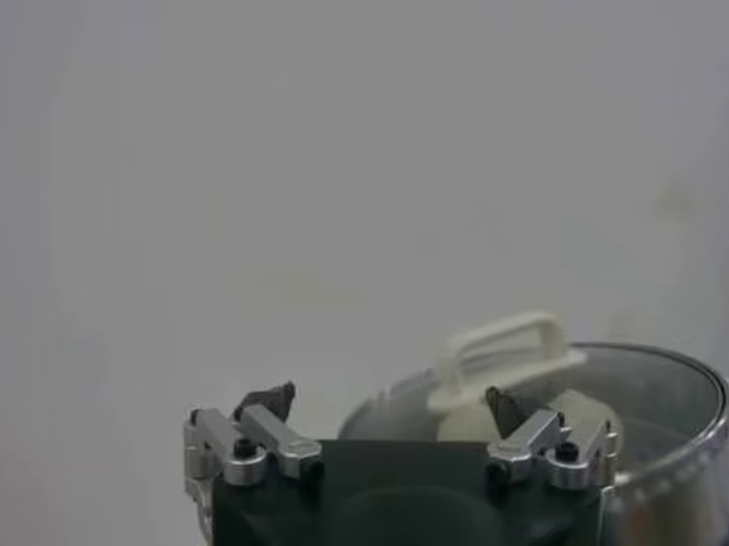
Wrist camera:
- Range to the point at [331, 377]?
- That's 74.2 centimetres.
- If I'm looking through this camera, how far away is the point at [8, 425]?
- The depth is 69.2 centimetres.
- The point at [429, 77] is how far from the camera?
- The point at [429, 77] sits about 71.9 centimetres away.
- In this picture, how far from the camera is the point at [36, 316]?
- About 68.5 centimetres from the camera.
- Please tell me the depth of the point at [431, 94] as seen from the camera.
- Somewhere near 72.1 centimetres.
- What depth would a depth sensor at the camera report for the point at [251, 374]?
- 72.7 centimetres from the camera.
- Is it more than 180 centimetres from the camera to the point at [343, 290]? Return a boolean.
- False
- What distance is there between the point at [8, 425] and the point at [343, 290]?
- Approximately 51.3 centimetres.
